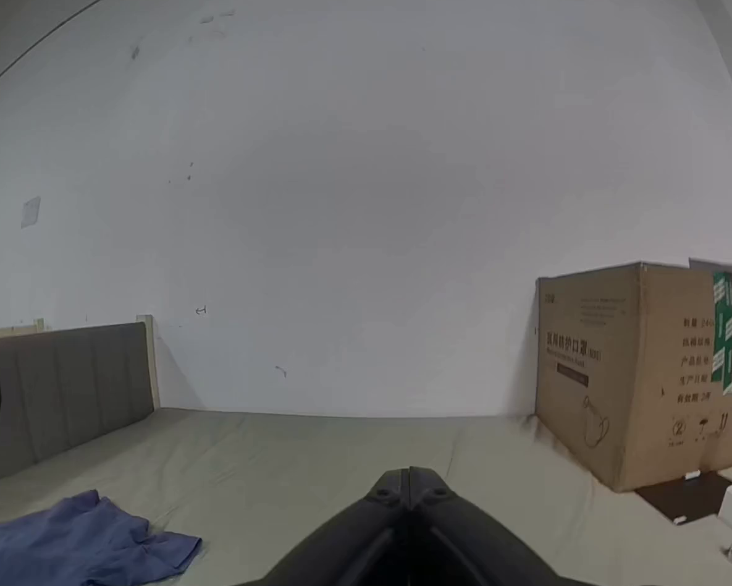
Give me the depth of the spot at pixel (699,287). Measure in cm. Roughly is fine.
The camera is 52 cm from the spot at pixel (699,287).
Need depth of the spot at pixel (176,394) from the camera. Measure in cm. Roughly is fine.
The spot at pixel (176,394) sits about 130 cm away.
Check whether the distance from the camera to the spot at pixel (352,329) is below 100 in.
yes
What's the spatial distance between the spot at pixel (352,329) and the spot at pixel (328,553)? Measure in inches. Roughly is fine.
Looks like 46 in.
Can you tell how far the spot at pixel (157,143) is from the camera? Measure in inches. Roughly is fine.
About 53 in from the camera.
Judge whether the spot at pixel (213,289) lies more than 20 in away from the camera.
yes
